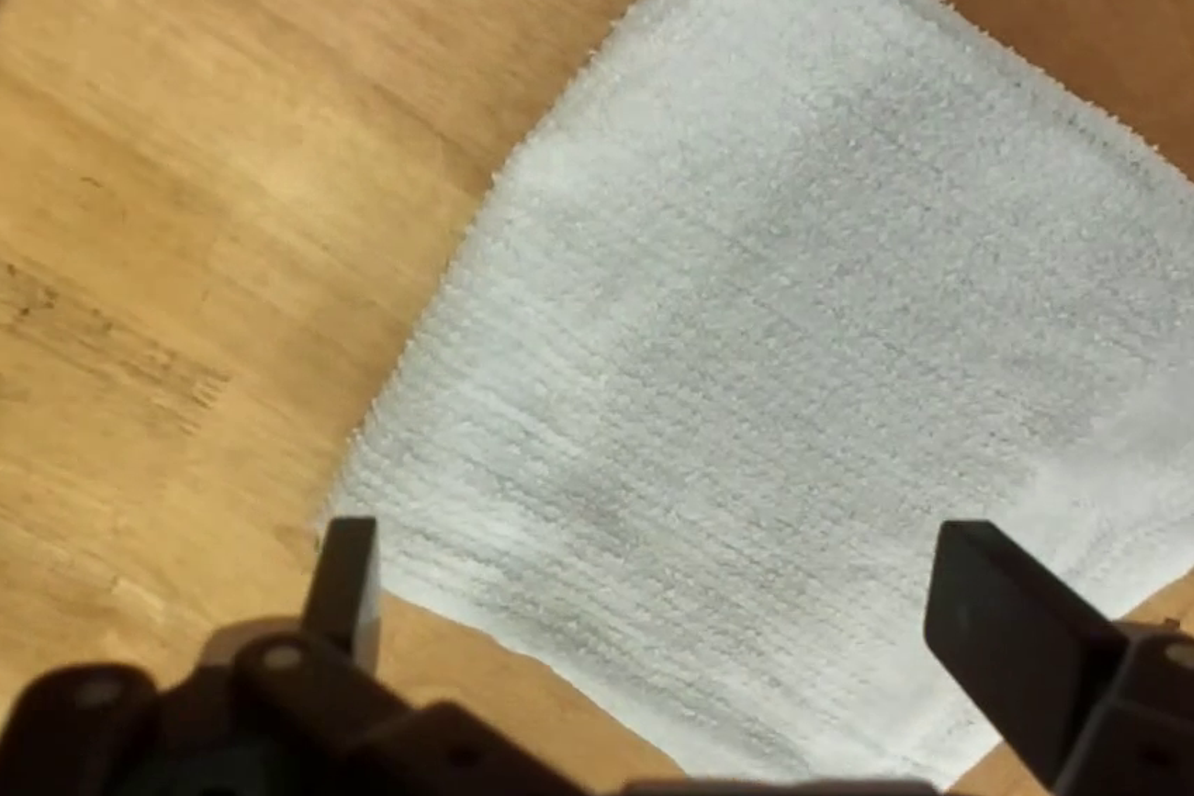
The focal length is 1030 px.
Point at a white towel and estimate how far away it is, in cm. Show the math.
Position in the image: (850, 305)
Endpoints: (641, 733), (1086, 104)
Size in pixels = sqrt((1086 - 641)^2 + (733 - 104)^2) = 770 px
Physical size: about 20.6 cm
Depth = focal length * physical size / size in pixels = 1030 * 20.6 / 770 = 27.6 cm
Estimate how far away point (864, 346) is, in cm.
26.3
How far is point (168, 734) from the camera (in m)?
0.109
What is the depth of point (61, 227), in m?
0.282
